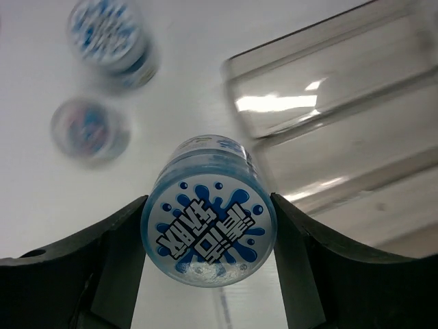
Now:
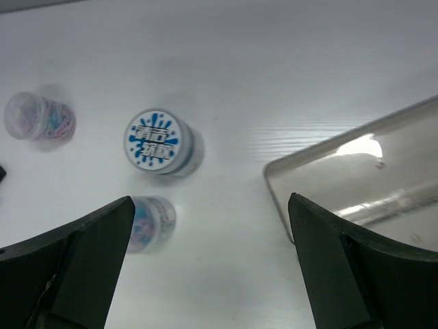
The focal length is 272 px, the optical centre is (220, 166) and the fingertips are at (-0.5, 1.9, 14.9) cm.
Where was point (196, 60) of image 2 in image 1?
out of view
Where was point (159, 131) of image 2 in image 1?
[109, 21]
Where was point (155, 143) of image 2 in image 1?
[105, 34]
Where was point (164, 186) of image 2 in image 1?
[117, 96]
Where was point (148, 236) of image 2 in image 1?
[99, 143]
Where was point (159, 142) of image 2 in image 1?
[110, 34]
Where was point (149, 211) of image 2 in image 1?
[102, 117]
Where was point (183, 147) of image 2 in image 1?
[139, 39]
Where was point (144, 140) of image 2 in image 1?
[92, 31]
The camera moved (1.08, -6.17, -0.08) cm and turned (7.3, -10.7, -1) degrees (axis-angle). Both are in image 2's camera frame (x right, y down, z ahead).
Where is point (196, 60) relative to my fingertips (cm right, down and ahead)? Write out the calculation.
Same point in image 1: out of view, so can't triangulate
Estimated depth ≈ 33.9 cm
Right of the camera = (x - centre x) × depth / focal length = (196 - 220) × 33.9 / 272 = -3.0 cm
Down from the camera = (y - centre y) × depth / focal length = (60 - 166) × 33.9 / 272 = -13.2 cm
From the fingertips = (right, down, depth) - fingertips = (-3.0, -13.2, 33.9) - (-0.5, 1.9, 14.9) = (-2.5, -15.1, 19.0) cm
Between the fingers? no
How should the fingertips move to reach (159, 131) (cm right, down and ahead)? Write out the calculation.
Same point in image 1: (109, 21)
Lens distortion: small
With the camera's turn undone = (109, 21) rotated by (-7.3, 10.7, 1) degrees = (171, 68)
Disparity in y = 68 - 131 = -63 px
Pixels from centre = 68 - 166 = -98 px
Depth = (focal length × move down - pixels from centre × move ahead) / disparity = (272 × (-6.17) - (-98) × (-0.08)) / (-63) = (-1678.24 - 7.84) / (-63) = -1686.08 / (-63) = 26.8 cm
Right of the camera = (x - centre x) × depth / focal length = (159 - 220) × 26.8 / 272 = -6.0 cm
Down from the camera = (y - centre y) × depth / focal length = (131 - 166) × 26.8 / 272 = -3.4 cm
From the fingertips = (right, down, depth) - fingertips = (-6.0, -3.4, 26.8) - (-0.5, 1.9, 14.9) = (-5.5, -5.3, 11.9) cm
Between the fingers? no
